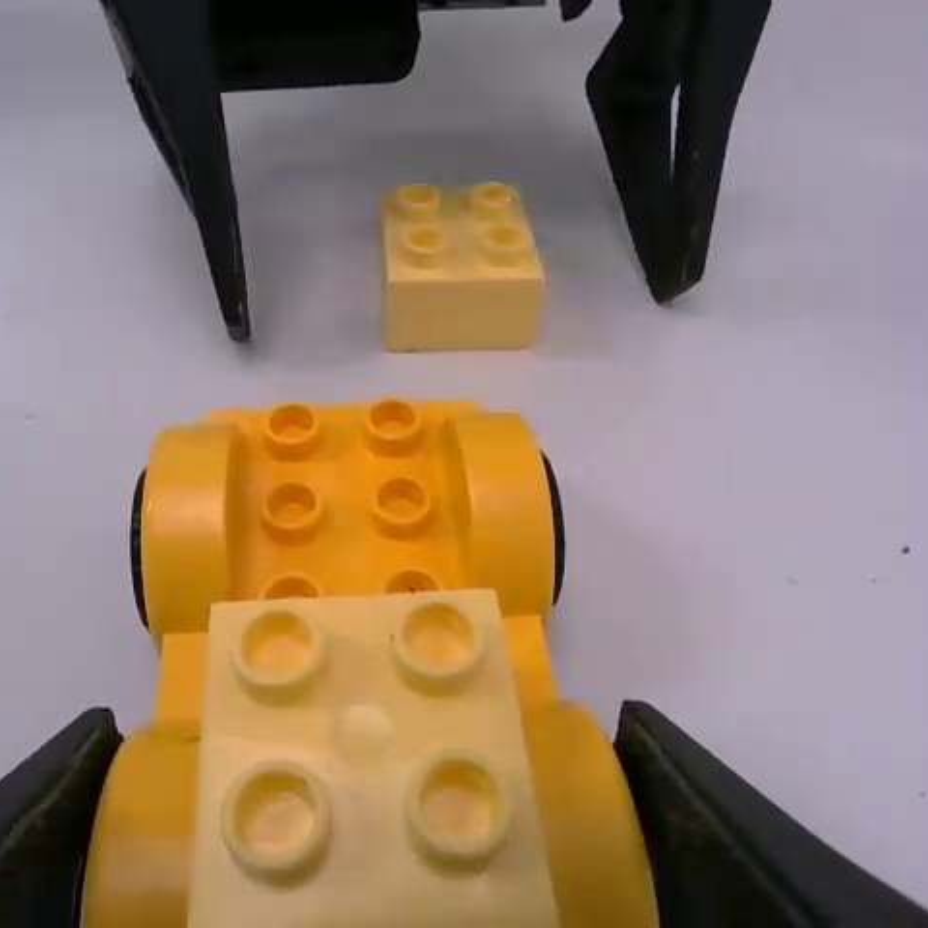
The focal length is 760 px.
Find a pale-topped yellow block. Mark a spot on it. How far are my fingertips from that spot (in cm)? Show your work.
Where the fingertips would meet: pixel (373, 750), depth ≈ 9.5 cm
Pale-topped yellow block: pixel (368, 801), depth ≈ 7.0 cm
Ahead = object depth - fingertip depth = 7.0 - 9.5 = -2.5 cm
Right of the fingertips ≈ -0.1 cm
Down from the fingertips ≈ -0.4 cm
Total distance = sqrt(ahead^2 + right^2 + down^2) = sqrt((-2.5)^2 + (-0.1)^2 + (-0.4)^2) = 2.5 cm
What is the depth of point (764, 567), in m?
0.132
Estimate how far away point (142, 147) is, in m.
0.228
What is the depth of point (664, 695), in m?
0.118
